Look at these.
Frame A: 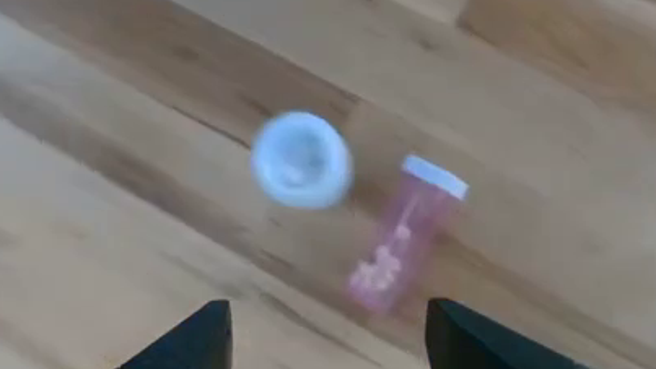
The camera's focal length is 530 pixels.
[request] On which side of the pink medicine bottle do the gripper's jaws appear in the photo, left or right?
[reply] Left
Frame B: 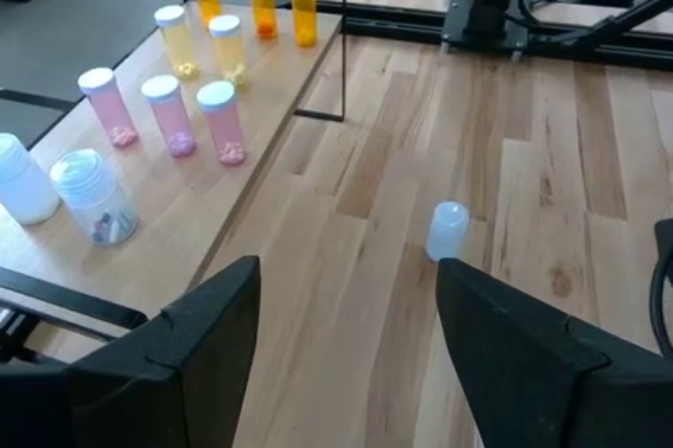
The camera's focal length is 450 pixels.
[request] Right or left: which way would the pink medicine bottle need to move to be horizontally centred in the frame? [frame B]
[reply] Right
